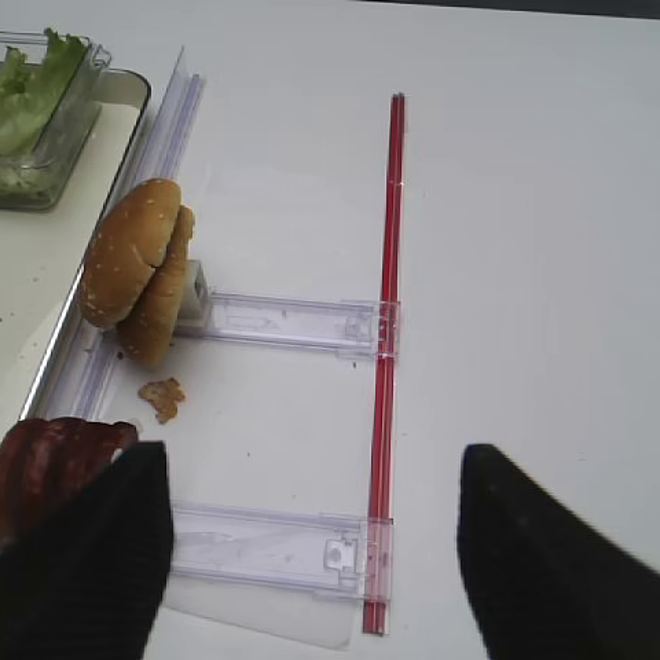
Question: Locate a crumb and estimate the distance from the camera (cm). Answer 'None' if you can't see it.
Answer: (161, 398), 37.3cm

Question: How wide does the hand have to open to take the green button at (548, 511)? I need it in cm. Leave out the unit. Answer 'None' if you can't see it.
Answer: None

